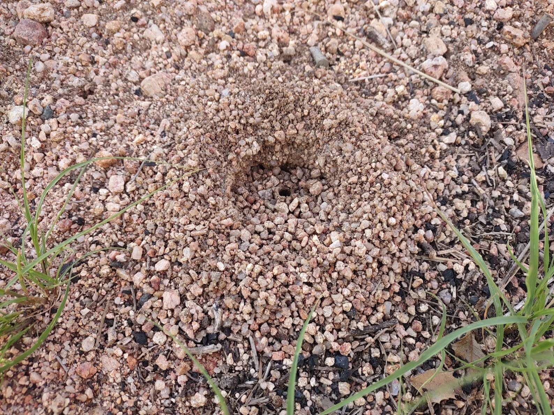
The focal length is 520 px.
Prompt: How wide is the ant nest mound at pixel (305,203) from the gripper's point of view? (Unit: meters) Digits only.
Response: 0.154

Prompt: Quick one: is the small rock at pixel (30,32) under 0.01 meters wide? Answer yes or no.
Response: No

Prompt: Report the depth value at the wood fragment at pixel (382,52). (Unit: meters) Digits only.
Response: 0.350

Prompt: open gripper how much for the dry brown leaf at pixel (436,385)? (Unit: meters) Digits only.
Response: 0.016

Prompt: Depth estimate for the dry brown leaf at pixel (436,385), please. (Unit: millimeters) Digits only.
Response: 272

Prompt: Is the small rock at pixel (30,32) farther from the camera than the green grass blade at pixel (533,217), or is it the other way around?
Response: small rock

